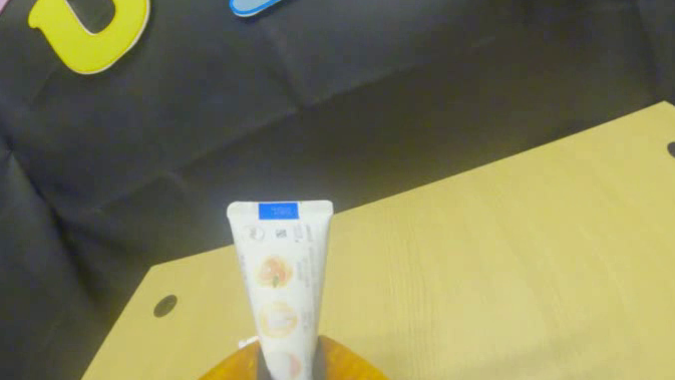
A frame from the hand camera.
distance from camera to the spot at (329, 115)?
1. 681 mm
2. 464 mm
2.
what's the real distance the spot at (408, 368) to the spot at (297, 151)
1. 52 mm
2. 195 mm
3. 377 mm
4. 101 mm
3.
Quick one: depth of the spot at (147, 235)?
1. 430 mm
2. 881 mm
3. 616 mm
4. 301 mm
3.
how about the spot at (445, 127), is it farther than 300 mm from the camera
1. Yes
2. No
1.
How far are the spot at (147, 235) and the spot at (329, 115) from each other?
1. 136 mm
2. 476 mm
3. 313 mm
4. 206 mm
2.
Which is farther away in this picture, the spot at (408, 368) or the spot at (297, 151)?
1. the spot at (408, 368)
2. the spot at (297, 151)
2.
